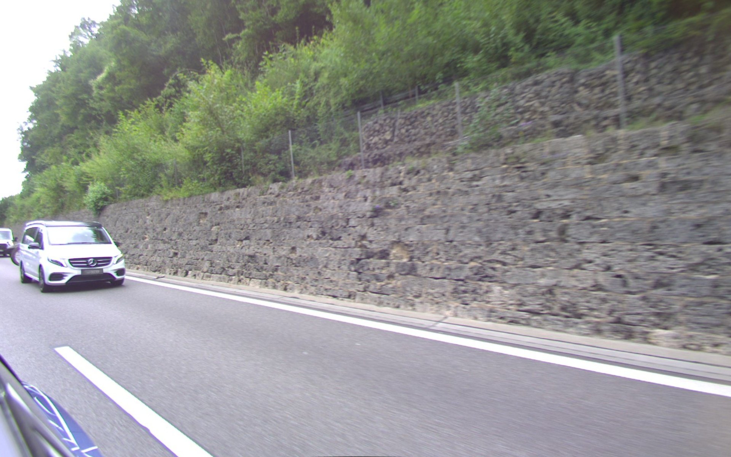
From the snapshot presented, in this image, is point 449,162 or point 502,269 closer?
point 502,269

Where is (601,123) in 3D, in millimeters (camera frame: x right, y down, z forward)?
(3920, -1638, 6169)

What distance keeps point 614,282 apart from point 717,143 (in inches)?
79.3

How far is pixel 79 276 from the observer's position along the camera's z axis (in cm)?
1173

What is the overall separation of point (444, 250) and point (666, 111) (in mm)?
3636

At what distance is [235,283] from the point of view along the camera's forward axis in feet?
34.5

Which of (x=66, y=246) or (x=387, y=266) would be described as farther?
(x=66, y=246)

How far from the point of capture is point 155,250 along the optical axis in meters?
14.8

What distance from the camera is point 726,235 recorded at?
4.38 meters

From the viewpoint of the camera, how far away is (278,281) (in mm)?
9363

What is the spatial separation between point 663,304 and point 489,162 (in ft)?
10.3

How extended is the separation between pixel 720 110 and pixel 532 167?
2366 mm

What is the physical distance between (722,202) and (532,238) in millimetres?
2129

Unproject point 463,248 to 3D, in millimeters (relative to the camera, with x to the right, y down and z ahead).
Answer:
(1746, 352, 6373)

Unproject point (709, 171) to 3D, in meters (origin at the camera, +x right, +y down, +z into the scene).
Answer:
(4.21, -0.65, 4.57)

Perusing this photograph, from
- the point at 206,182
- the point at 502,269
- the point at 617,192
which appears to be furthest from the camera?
the point at 206,182

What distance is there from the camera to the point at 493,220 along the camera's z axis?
243 inches

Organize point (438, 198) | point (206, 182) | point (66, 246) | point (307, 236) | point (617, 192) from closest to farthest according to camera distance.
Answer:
point (617, 192) < point (438, 198) < point (307, 236) < point (66, 246) < point (206, 182)

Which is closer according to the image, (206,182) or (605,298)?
(605,298)

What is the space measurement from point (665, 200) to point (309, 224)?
21.9 ft

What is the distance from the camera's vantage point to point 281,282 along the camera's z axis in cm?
924

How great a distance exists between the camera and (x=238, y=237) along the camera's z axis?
36.5 ft

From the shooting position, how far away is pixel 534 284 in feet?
18.2
